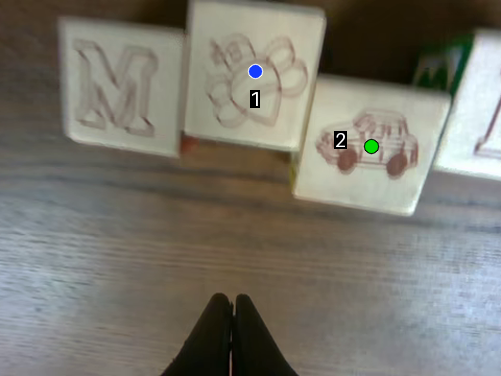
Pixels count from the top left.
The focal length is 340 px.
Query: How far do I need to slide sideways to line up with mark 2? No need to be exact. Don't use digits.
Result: Three centimetres right
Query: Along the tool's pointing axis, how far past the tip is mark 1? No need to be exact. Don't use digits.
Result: One centimetre
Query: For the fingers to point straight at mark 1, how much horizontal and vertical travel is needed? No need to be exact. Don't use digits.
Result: One centimetre right, six centimetres up
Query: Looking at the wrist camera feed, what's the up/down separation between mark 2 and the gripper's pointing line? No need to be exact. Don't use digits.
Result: Five centimetres up
